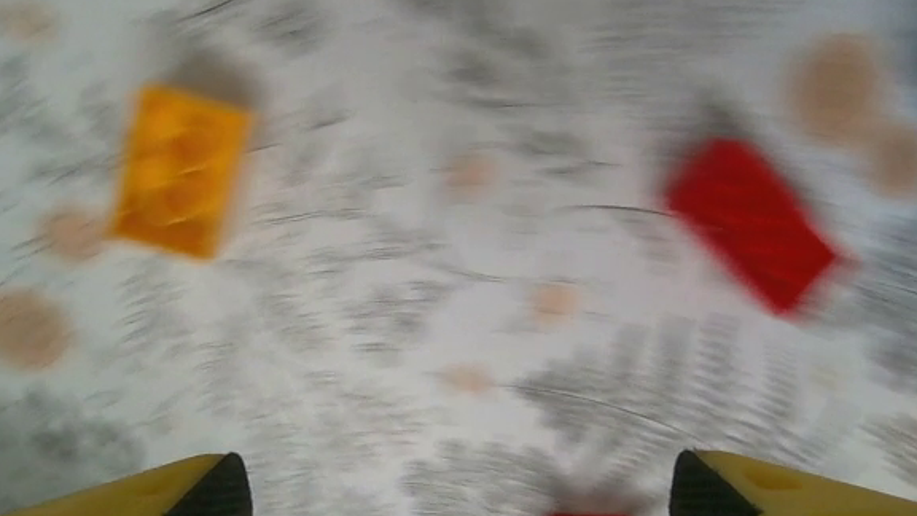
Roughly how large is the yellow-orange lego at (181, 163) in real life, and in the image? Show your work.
True span ≈ 4.7 cm
Opposite edges: (161, 248), (198, 96)
Span in pixels = √((198 - 161)² + (248 - 96)²) = 156 px
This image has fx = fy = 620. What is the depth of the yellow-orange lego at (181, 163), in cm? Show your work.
Depth = focal length · true span / span in pixels = 620 · 4.7 / 156 = 18.7 cm
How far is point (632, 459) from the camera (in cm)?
25.4
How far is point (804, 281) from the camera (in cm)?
22.1
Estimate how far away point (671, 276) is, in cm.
23.7
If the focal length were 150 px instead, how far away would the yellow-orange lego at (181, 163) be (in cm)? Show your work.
Depth = focal length · true span / span in pixels = 150 · 4.7 / 156 = 4.5 cm
